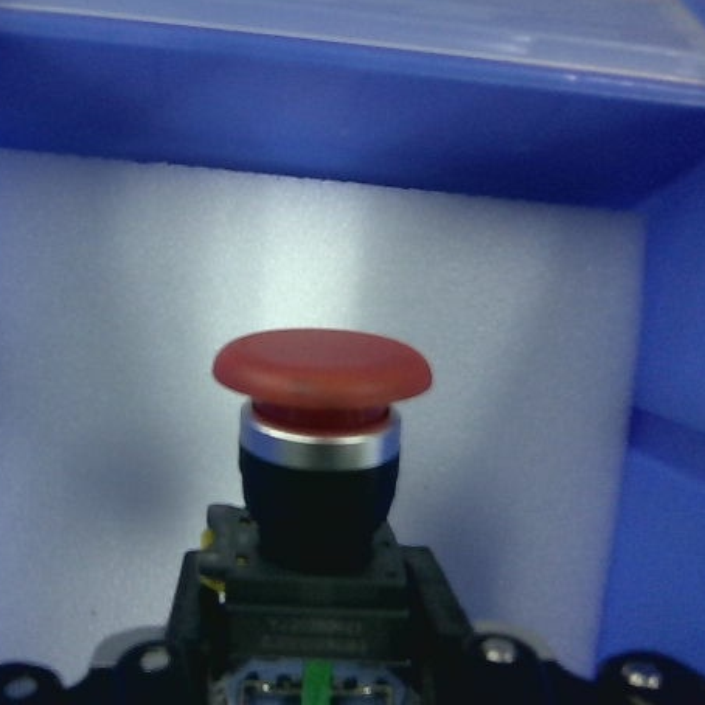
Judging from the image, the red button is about 0.04m long.
